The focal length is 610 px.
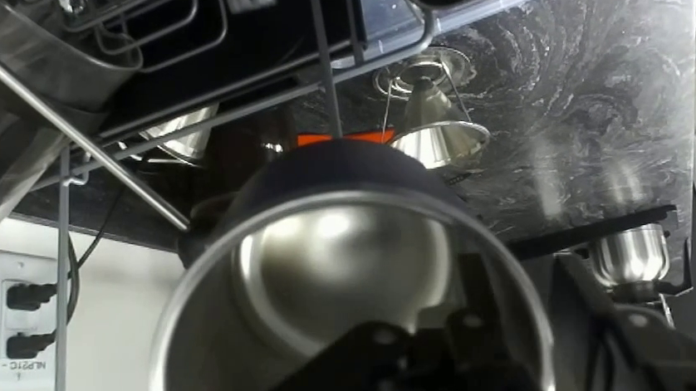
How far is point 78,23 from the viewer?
327 mm

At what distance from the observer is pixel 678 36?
1.974 ft

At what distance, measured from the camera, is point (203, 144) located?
1.753 feet

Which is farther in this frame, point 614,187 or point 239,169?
point 614,187

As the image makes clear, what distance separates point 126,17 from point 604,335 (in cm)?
31.5

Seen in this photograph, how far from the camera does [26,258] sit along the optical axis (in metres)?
0.600

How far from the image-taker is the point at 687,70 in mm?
672

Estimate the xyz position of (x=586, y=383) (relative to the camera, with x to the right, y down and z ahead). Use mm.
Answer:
(55, 43, 134)

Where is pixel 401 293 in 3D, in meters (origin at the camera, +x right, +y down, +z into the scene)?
(0.020, 0.036, 0.220)

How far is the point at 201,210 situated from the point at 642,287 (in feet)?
3.542

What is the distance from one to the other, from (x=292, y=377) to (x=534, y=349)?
0.063 meters

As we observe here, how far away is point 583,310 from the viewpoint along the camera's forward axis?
13.8 cm

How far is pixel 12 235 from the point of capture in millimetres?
597

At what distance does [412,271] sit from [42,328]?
18.79 inches

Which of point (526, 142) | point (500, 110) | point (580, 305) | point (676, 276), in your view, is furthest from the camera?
point (676, 276)

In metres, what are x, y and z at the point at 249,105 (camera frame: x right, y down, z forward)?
(-0.047, -0.043, 0.307)

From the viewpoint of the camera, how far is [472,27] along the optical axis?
1.832 ft

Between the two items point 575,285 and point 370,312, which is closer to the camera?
point 575,285

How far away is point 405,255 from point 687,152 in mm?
881

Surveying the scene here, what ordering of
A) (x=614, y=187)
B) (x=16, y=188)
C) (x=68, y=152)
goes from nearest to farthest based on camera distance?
(x=16, y=188) < (x=68, y=152) < (x=614, y=187)

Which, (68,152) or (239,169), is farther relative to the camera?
(239,169)

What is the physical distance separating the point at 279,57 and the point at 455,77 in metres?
0.367

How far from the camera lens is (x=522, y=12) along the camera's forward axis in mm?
543
